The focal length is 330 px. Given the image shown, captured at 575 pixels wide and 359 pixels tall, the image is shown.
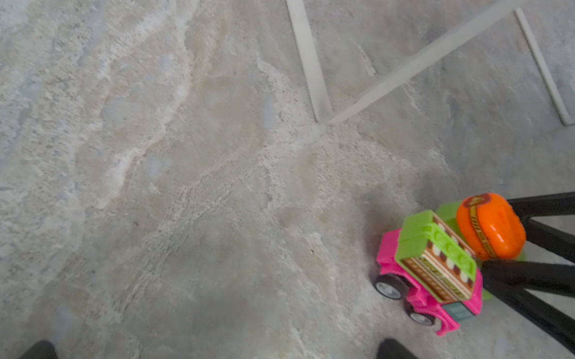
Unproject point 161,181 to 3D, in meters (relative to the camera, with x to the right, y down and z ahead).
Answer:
(-0.052, 0.001, 0.127)

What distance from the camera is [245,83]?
0.540 ft

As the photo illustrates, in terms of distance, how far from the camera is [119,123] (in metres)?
0.123

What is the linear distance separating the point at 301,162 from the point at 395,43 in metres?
0.130

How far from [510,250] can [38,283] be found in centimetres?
20.4

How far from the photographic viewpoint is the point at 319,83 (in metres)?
0.192

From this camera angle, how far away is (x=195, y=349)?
0.393ft

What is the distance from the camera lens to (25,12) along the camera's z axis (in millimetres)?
111

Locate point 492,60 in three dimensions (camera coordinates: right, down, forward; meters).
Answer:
(0.168, -0.095, 0.320)

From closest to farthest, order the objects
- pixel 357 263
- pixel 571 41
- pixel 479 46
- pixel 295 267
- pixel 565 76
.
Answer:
pixel 295 267, pixel 357 263, pixel 479 46, pixel 565 76, pixel 571 41

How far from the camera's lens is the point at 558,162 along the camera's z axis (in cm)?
32.8

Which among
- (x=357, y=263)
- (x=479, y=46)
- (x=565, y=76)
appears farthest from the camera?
(x=565, y=76)

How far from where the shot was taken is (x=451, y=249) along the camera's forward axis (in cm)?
16.1

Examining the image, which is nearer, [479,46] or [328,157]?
[328,157]

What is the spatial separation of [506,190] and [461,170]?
4.7 cm

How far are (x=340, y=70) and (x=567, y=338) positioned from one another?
15.8 cm

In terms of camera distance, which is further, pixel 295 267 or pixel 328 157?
pixel 328 157

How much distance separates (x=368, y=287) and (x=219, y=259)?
79 millimetres

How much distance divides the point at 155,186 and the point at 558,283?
17.2cm

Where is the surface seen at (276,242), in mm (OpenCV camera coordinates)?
(-6, 26, 151)

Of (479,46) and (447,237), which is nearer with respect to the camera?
(447,237)

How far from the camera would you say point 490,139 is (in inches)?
11.02

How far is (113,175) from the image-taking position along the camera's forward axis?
4.61 inches
